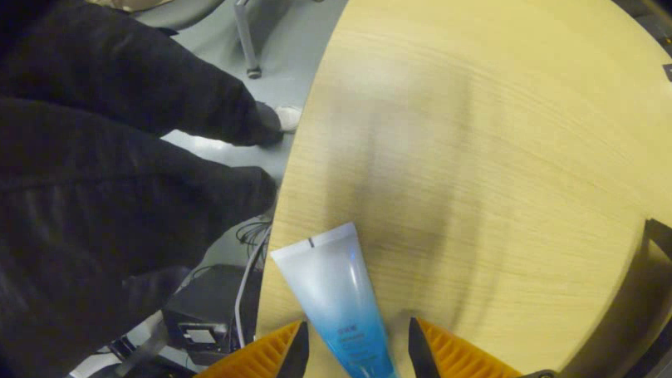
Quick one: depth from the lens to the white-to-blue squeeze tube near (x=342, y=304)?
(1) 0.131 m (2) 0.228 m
1
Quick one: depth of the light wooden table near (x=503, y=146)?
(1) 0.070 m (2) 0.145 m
2
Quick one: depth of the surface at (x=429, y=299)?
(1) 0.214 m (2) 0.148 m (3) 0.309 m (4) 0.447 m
2
